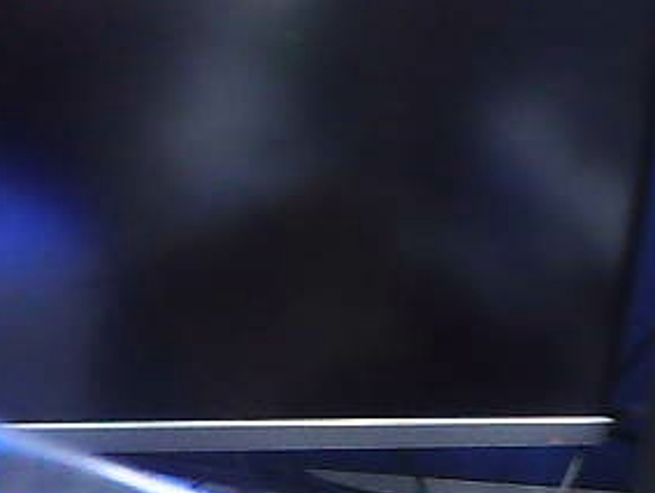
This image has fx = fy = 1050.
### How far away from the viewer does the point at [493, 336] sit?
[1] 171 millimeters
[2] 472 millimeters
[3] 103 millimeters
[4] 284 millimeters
[2]

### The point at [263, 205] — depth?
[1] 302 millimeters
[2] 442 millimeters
[2]

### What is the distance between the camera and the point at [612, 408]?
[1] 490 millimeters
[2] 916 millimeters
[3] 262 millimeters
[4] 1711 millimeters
[1]

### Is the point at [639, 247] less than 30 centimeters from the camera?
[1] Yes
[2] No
[2]

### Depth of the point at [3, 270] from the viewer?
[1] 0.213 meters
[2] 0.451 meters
[2]

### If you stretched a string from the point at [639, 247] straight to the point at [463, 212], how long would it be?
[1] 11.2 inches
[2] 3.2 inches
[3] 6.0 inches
[2]

